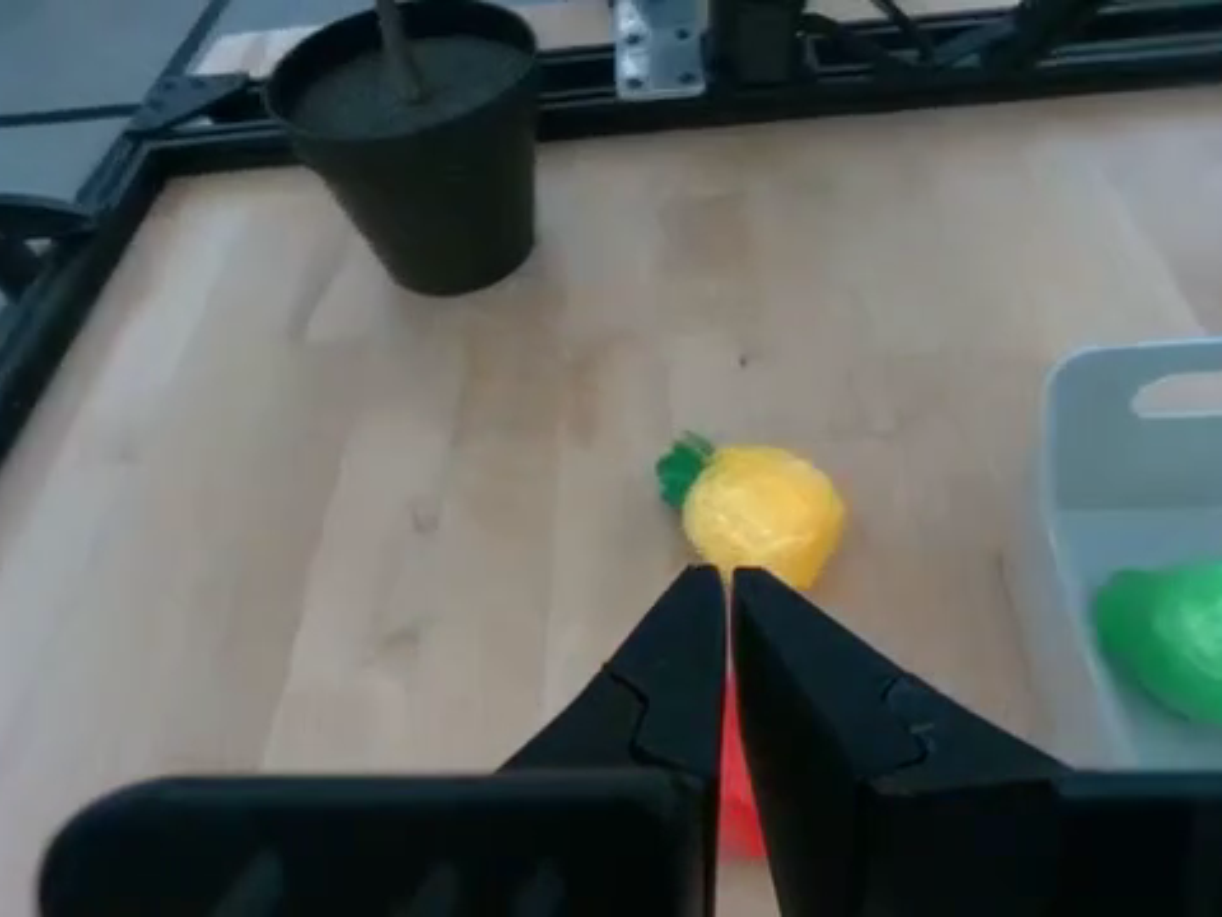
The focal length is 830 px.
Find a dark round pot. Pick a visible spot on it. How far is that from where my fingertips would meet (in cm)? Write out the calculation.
Where the fingertips would meet: at (732, 610), depth ≈ 11.0 cm
Dark round pot: at (426, 169), depth ≈ 34.5 cm
Forward = object depth - fingertip depth = 34.5 - 11.0 = 23.5 cm
Right of the fingertips ≈ -10.6 cm
Down from the fingertips ≈ -14.4 cm
Straight-line distance = √(forward² + right² + down²) = √(23.5² + (-10.6)² + (-14.4)²) = 29.5 cm
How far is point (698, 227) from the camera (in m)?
0.423
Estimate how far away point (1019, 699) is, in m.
0.267
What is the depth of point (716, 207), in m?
0.432
